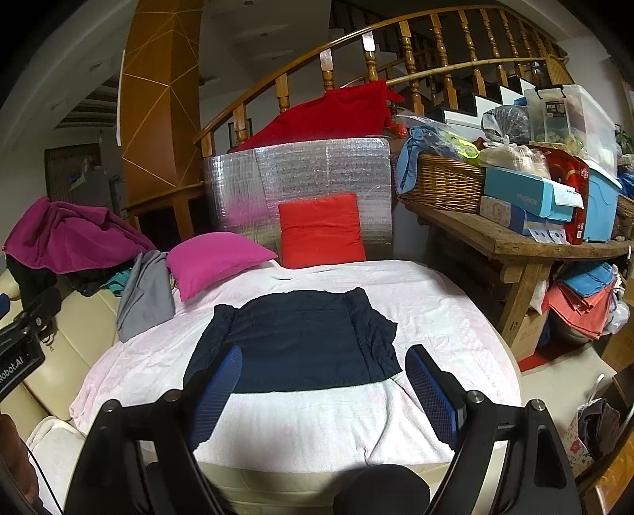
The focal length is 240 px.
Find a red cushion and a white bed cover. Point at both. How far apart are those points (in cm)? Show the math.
Red cushion: pixel (322, 229), depth ~ 119.7 cm
White bed cover: pixel (333, 430), depth ~ 40.1 cm
Gap across the image ~ 52.9 cm
Depth gap = 119.7 - 40.1 = 79.6 cm
Straight-line distance = sqrt(gap across the image**2 + depth gap**2) = sqrt(52.9**2 + 79.6**2) = 95.6 cm
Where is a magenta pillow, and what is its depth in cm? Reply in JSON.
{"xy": [208, 258], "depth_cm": 85.2}
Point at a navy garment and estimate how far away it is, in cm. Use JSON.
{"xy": [300, 340], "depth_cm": 54.4}
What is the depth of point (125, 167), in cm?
92.0
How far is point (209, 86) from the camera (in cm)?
302.3
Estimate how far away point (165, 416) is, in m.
0.061
